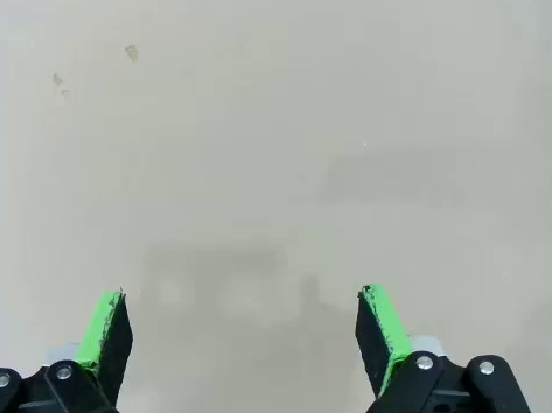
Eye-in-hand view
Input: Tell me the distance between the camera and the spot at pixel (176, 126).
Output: About 262 millimetres.
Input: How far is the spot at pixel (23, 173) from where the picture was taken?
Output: About 265 millimetres.
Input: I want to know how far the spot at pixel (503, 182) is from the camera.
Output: About 247 millimetres.
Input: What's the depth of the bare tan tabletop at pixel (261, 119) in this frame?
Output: About 259 millimetres.
